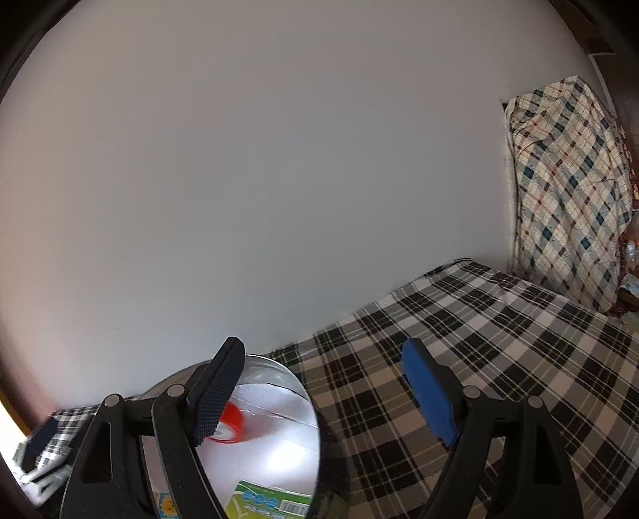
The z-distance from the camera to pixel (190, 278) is 318 millimeters.
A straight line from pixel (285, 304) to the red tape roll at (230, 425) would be 194 millimeters long.
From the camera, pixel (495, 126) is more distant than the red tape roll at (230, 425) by 144 millimeters.
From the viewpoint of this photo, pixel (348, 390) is 246 millimeters away.
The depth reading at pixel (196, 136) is 260 millimeters.
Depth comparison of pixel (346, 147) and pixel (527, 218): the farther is pixel (527, 218).
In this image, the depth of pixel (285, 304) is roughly 358 millimeters.
